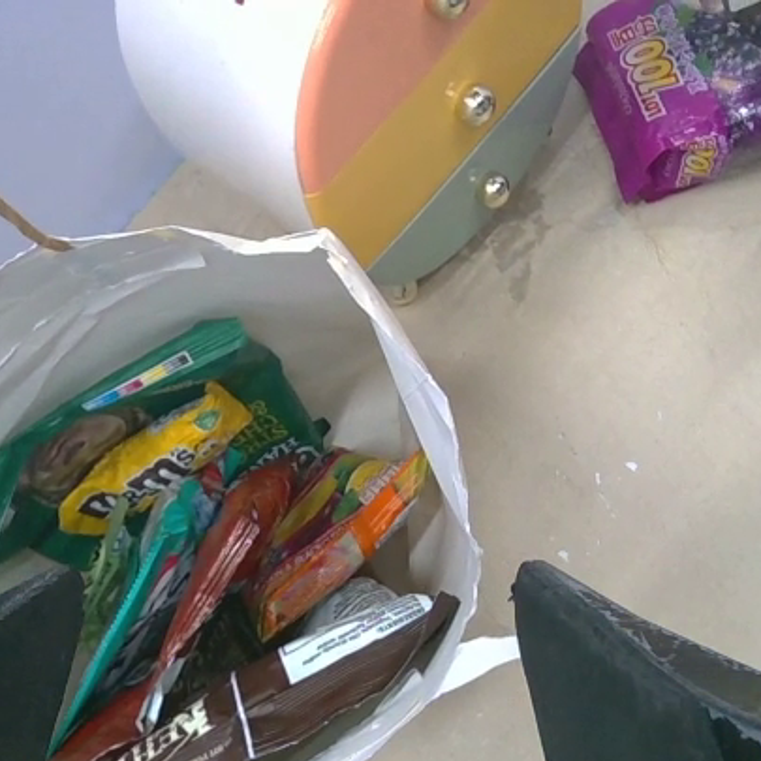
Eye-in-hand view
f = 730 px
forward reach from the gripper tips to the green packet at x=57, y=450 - 0.172 m
